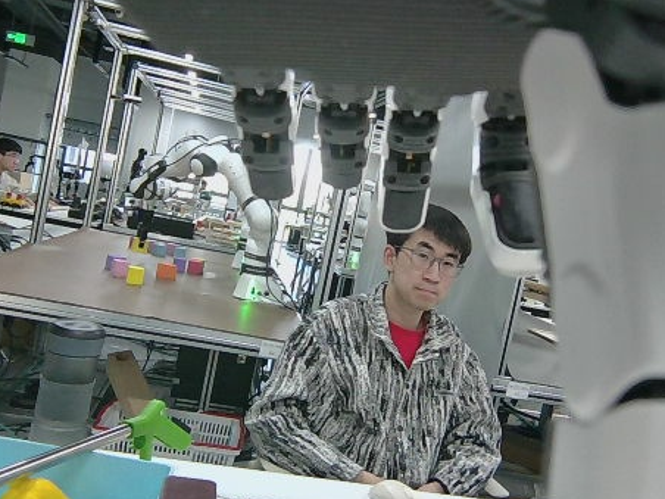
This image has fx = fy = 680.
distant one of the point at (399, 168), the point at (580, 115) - The point at (399, 168)
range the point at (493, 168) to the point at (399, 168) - 5 centimetres
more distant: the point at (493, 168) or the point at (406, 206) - The point at (406, 206)
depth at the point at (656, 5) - 7 centimetres
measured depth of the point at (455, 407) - 171 centimetres
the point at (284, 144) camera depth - 21 centimetres
